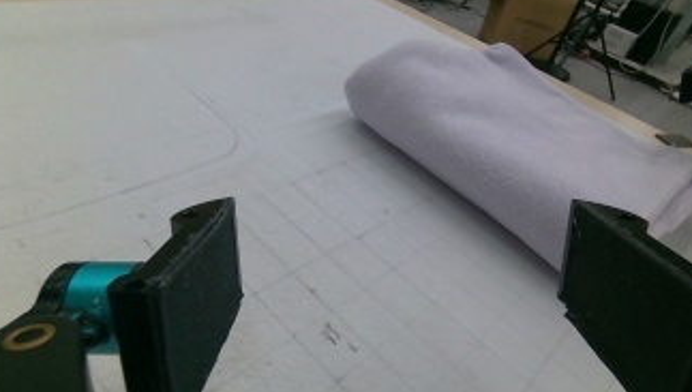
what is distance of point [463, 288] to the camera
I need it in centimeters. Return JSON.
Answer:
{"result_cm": 20.9}
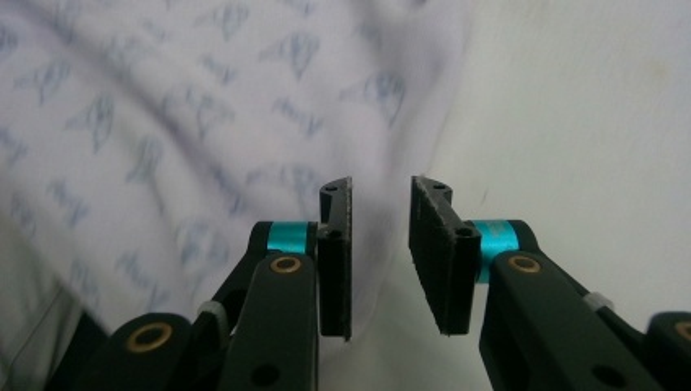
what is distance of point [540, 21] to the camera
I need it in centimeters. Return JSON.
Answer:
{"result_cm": 16.9}
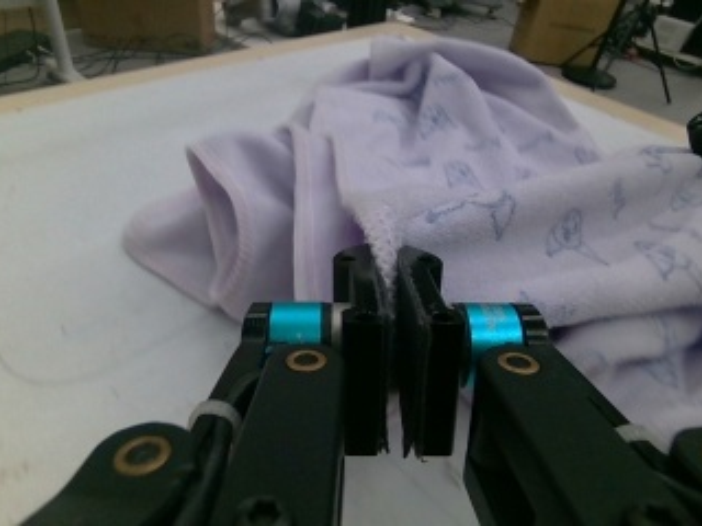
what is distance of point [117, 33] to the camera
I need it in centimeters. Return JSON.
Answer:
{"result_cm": 200.8}
